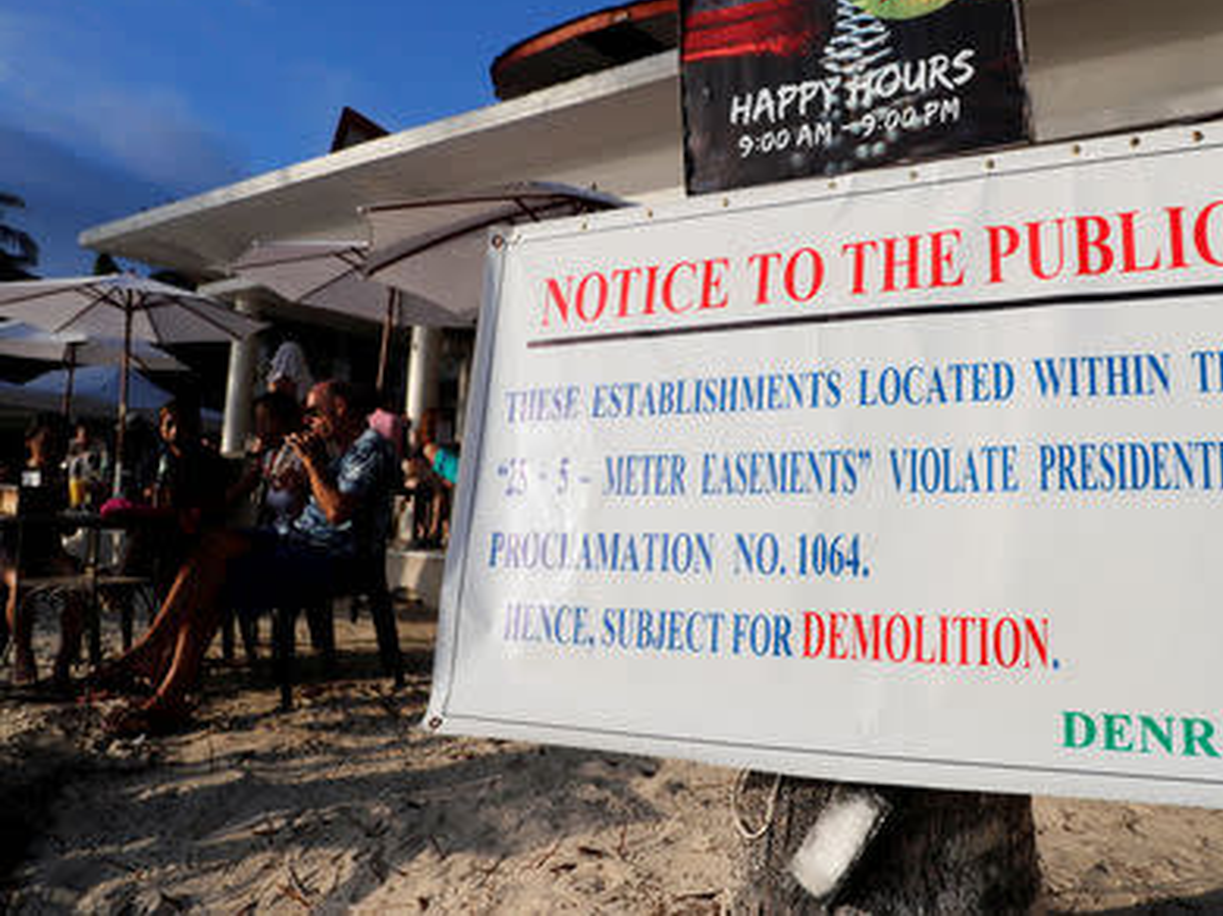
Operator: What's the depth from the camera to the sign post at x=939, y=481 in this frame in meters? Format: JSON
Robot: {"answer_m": 1.58}
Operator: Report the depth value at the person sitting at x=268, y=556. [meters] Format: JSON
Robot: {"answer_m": 3.28}
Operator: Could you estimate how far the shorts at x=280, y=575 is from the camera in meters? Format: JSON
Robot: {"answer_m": 3.28}
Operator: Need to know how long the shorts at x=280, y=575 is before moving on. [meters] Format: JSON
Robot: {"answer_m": 0.47}
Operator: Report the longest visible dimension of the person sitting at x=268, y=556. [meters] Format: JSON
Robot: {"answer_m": 1.38}
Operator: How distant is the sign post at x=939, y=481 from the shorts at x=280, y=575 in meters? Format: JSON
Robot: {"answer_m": 2.54}
